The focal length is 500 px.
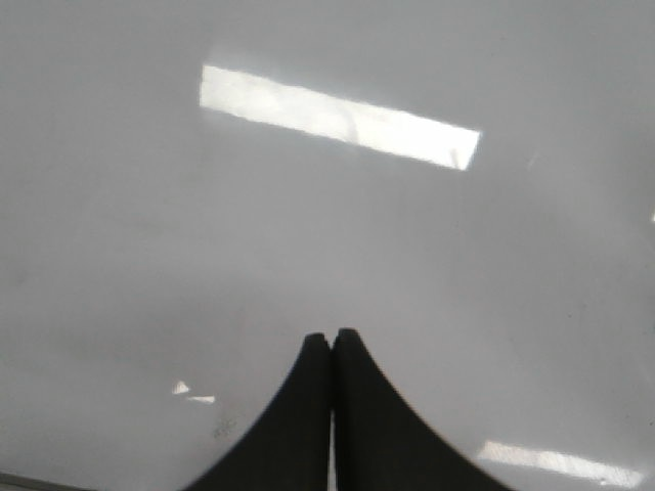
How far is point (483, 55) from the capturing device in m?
0.22

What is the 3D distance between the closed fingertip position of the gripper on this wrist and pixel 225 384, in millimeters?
74

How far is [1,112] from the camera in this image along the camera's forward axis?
0.615ft

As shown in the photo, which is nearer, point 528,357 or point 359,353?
point 359,353

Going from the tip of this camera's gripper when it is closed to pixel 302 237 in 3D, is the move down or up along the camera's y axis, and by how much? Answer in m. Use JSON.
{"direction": "up", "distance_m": 0.031}

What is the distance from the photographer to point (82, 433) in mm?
167

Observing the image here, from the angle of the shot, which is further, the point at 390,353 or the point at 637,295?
the point at 637,295

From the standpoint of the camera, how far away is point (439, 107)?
0.697 ft

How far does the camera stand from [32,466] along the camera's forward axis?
0.530 ft

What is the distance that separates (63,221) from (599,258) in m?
0.21

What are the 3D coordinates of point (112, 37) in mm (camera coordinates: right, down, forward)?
(-87, -78, 200)

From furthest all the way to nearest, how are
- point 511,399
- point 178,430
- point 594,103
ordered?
point 594,103 > point 511,399 > point 178,430

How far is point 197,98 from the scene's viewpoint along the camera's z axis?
7.83 inches

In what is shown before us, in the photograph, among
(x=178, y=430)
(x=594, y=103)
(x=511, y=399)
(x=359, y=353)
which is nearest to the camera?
(x=359, y=353)

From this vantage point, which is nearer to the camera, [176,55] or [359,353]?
[359,353]

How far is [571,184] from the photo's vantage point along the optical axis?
0.21m

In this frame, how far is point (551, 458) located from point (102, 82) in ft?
0.73

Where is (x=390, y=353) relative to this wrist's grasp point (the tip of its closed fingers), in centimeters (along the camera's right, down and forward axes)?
(2.2, 1.3, 7.2)

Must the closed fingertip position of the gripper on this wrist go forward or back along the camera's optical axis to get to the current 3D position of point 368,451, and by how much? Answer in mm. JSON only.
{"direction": "back", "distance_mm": 48}

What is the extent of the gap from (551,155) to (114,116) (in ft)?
0.58

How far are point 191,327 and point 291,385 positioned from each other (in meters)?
0.10

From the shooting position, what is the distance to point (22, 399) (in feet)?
0.54

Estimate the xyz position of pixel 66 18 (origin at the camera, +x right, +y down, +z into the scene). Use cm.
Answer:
(-10.5, -8.5, 19.9)

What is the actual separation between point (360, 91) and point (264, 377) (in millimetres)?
120

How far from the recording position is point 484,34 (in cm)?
22.2

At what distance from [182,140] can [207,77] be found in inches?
1.13

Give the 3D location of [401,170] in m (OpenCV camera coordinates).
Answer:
(0.029, -0.026, 0.205)
